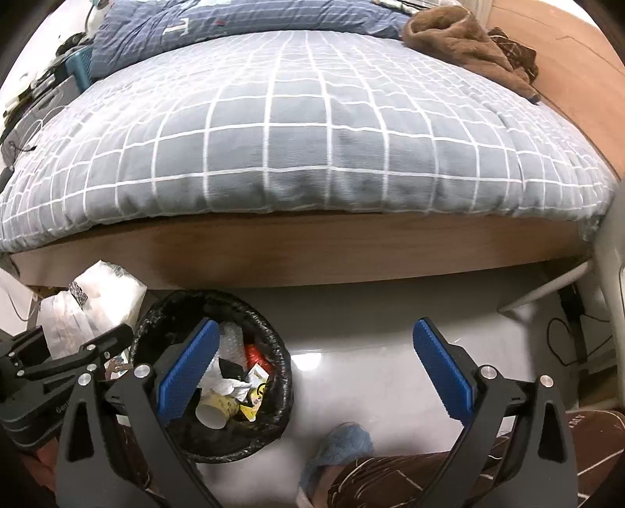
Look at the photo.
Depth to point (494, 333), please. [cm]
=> about 57.9 cm
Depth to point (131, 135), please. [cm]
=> about 16.0 cm
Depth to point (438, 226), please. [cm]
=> about 26.4 cm
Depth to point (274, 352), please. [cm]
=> about 32.1 cm
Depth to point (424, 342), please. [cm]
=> about 9.8 cm
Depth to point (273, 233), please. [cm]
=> about 25.0 cm
